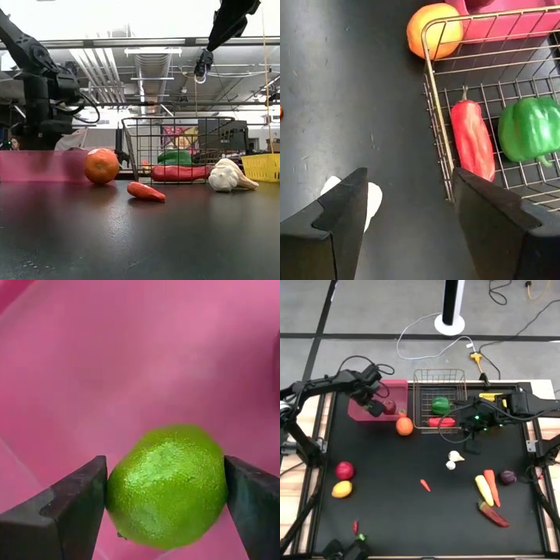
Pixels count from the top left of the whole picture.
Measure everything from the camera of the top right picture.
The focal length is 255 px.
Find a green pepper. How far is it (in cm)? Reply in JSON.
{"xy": [533, 127], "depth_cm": 29.6}
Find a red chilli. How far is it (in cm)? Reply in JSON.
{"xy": [474, 140], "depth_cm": 32.7}
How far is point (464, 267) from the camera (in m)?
0.323
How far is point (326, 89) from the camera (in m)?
0.357
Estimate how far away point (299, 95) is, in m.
0.352
